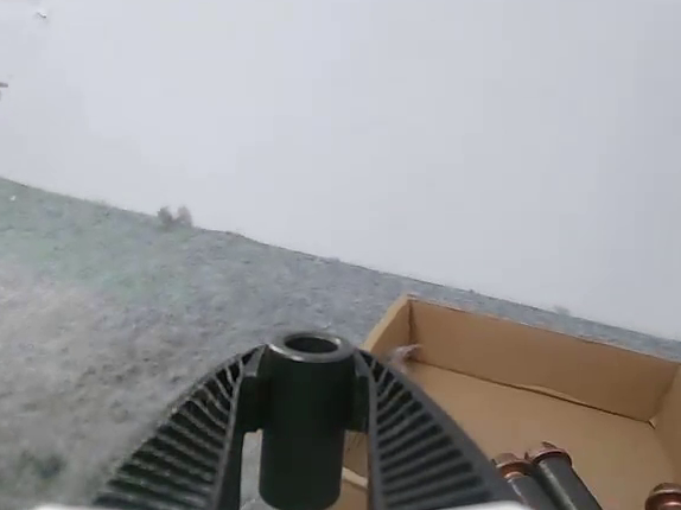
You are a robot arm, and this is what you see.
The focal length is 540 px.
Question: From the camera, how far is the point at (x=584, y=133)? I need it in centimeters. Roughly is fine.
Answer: 40 centimeters from the camera.

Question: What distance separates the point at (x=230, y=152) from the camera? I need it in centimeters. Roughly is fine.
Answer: 52 centimeters or so.

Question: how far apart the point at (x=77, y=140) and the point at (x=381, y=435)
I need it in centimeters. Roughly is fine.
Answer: Approximately 60 centimeters.

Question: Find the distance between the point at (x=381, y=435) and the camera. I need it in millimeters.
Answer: Maybe 95 millimeters.

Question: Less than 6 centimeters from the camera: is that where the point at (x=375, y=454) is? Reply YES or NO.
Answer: NO

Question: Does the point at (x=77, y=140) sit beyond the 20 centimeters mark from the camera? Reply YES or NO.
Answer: YES

